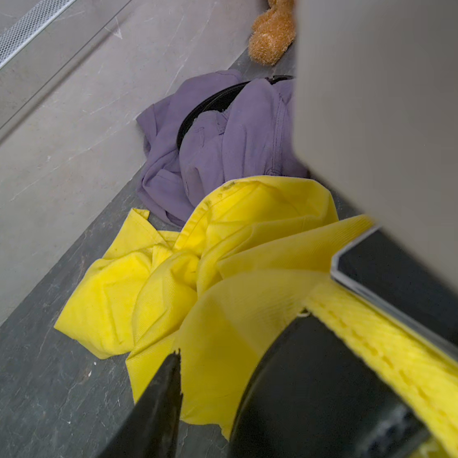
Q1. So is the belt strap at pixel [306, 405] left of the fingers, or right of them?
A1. right

